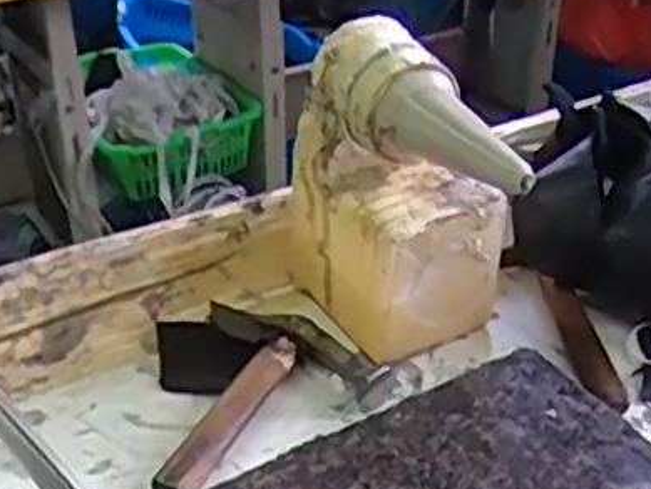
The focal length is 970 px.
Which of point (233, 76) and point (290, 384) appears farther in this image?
point (233, 76)

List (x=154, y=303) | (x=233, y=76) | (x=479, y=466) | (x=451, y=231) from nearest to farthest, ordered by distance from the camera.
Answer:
1. (x=479, y=466)
2. (x=451, y=231)
3. (x=154, y=303)
4. (x=233, y=76)

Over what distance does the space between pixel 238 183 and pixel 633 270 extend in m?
1.660

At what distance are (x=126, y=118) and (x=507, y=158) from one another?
1682 mm

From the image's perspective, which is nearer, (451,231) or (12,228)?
(451,231)

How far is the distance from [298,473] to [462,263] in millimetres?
186

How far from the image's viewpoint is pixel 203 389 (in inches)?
26.11

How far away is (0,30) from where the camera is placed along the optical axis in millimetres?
2140

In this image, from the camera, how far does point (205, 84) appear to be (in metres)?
2.205

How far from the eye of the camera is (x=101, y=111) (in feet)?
7.576

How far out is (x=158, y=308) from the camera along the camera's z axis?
2.366 ft

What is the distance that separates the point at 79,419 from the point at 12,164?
1797 mm

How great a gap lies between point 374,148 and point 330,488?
0.718 feet

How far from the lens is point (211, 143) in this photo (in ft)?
7.150

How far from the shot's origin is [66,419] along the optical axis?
25.14 inches

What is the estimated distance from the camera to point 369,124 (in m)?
0.626

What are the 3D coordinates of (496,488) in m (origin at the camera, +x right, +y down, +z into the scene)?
(0.097, 0.138, 0.544)

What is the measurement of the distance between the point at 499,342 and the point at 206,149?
5.086 feet

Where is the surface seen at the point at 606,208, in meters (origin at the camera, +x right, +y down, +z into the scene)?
(0.201, -0.026, 0.682)

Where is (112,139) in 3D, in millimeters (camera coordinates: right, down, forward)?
(-456, -225, 2110)

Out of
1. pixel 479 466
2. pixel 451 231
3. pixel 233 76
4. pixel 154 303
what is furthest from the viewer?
pixel 233 76

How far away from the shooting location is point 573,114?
79.3 cm

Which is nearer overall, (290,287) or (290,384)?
(290,384)
